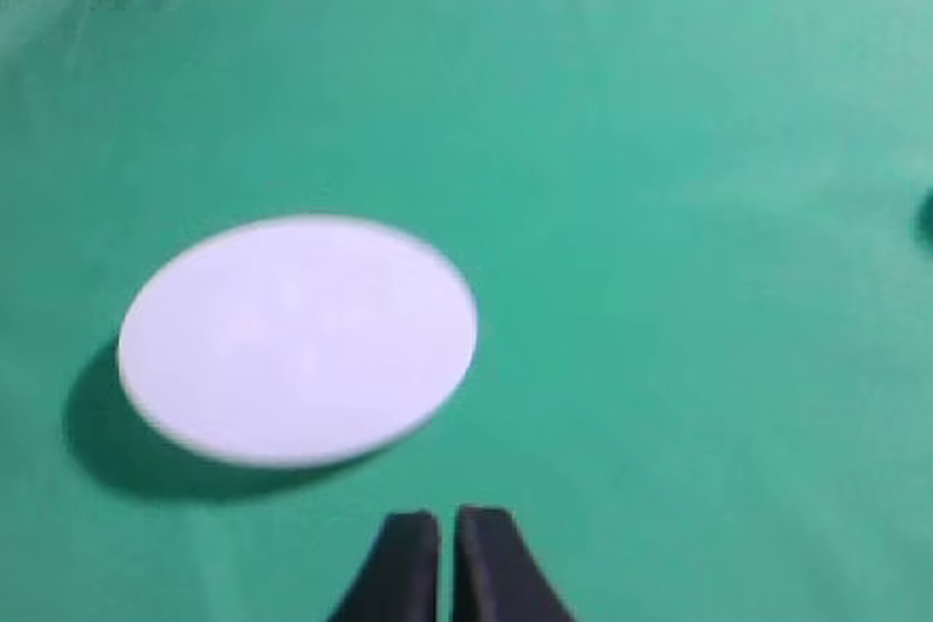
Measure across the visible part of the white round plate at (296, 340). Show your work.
Physical size ≈ 11.8 cm
Opposite edges: (120, 341), (475, 341)
Apparent size = 475 − 120 = 355 px
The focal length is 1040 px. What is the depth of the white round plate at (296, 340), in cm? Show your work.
Depth = focal length × physical size / apparent size = 1040 × 11.8 / 355 = 34.6 cm
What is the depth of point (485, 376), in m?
0.332
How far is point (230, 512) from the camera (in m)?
0.302
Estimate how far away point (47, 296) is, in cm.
39.6
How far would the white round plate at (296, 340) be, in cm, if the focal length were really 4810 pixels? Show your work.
Depth = focal length × physical size / apparent size = 4810 × 11.8 / 355 = 159.9 cm
